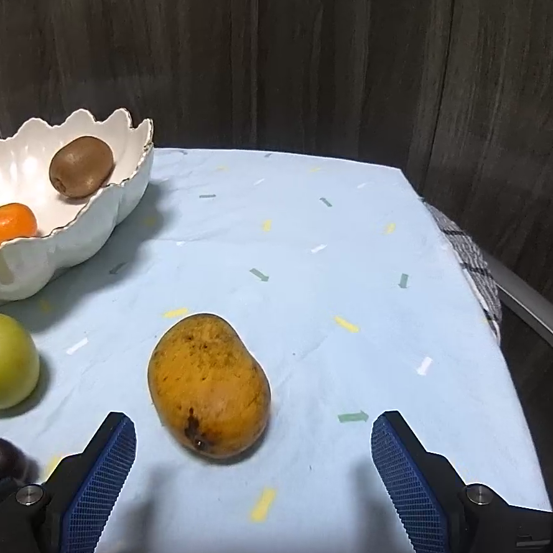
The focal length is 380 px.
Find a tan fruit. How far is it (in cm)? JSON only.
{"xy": [209, 391], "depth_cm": 14.1}
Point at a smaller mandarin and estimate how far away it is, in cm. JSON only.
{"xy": [13, 220], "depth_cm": 23.6}
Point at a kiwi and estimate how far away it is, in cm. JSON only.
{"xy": [82, 167], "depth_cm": 28.9}
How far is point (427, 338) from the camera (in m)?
0.199
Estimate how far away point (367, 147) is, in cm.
44.0
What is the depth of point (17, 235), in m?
0.237
